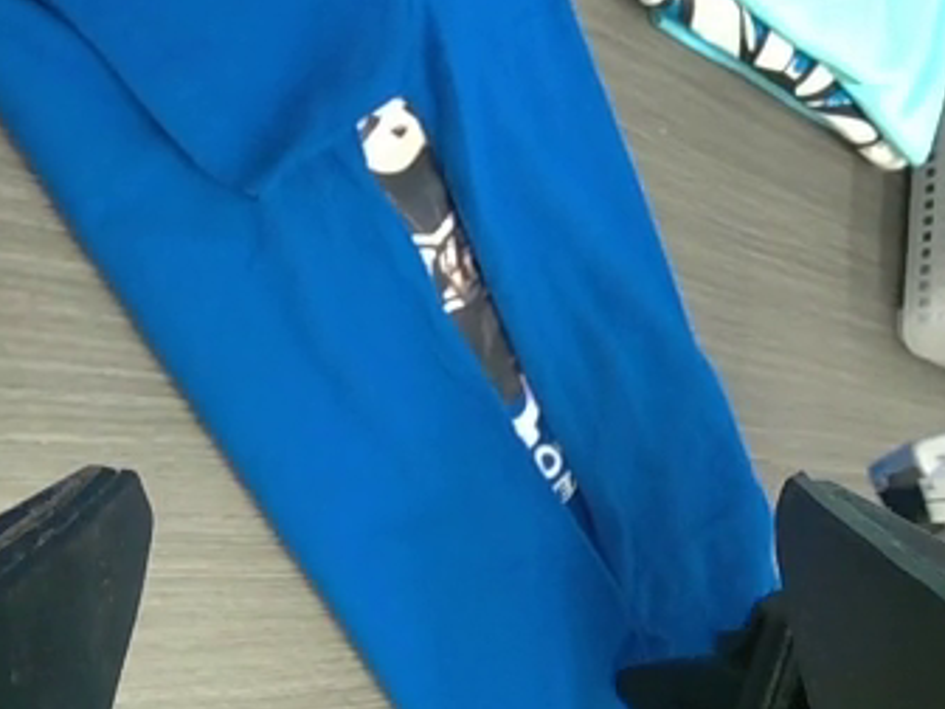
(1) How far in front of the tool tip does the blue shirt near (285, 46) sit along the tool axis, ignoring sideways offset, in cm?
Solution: 23.2 centimeters from the fingertips.
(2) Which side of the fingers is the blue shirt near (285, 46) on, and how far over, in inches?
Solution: Probably 2.4 inches to the left.
